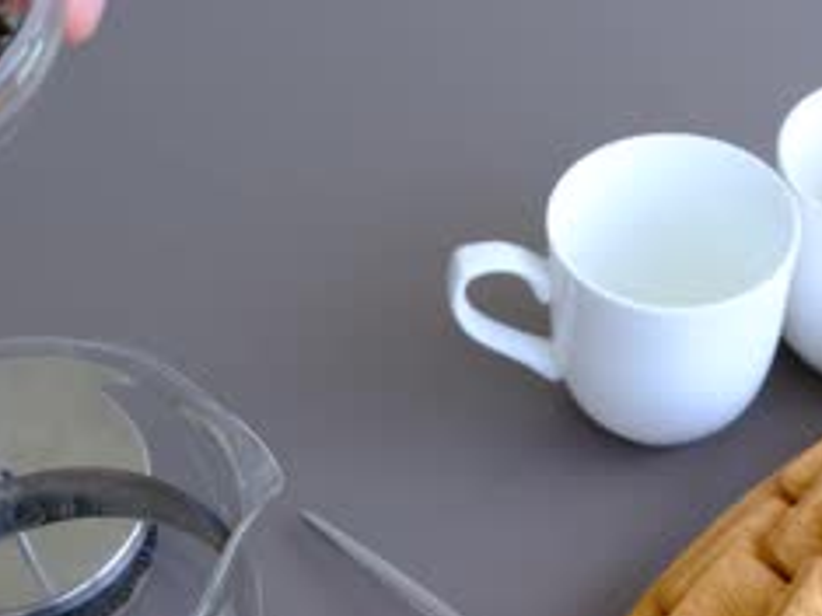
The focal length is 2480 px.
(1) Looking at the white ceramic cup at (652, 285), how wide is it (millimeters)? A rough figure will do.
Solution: It measures about 89 mm.
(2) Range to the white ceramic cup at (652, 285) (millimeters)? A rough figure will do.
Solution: About 759 mm from the camera.
